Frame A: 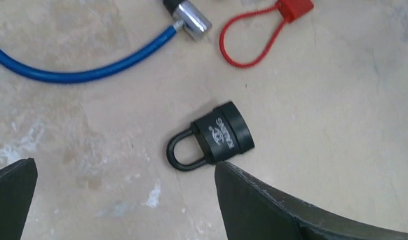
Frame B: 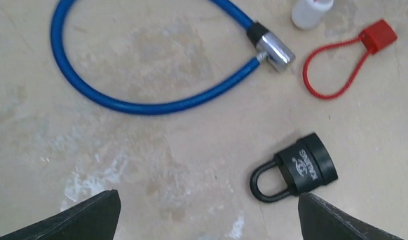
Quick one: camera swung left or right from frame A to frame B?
left
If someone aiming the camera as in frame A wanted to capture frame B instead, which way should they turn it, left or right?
left
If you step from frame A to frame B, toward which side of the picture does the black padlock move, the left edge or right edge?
right edge
